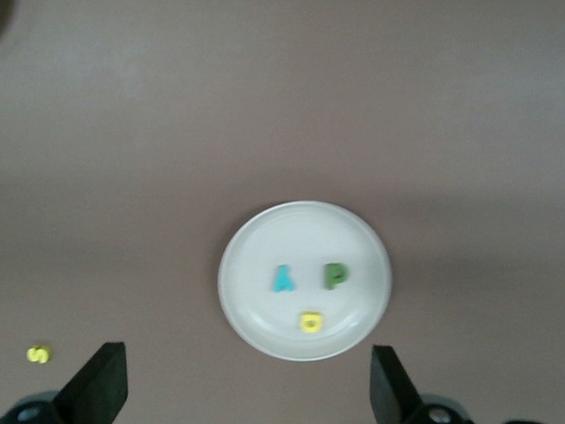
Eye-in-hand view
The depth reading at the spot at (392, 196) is four hundred ninety millimetres.
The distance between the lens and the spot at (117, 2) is four hundred fifty-one millimetres.
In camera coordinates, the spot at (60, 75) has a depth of four hundred sixty-eight millimetres.
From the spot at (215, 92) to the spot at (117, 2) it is one hundred forty-four millimetres.
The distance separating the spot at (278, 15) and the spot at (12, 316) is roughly four hundred ninety-nine millimetres.
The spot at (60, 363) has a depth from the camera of five hundred forty-seven millimetres.
